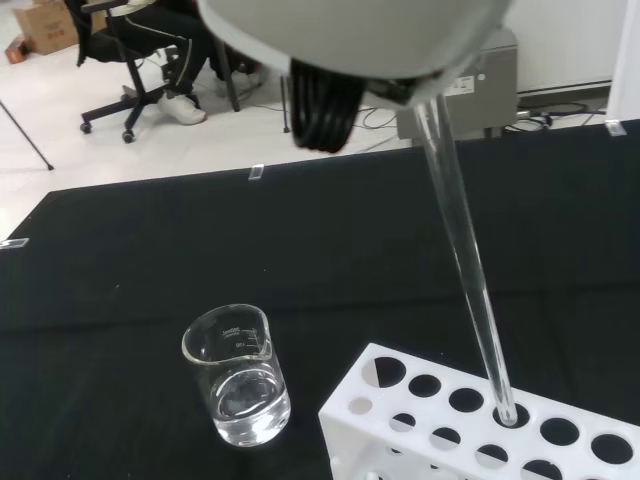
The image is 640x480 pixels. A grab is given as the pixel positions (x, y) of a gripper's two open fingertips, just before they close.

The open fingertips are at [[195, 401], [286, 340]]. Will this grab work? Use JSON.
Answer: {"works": true}

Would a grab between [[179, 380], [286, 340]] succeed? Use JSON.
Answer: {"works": true}

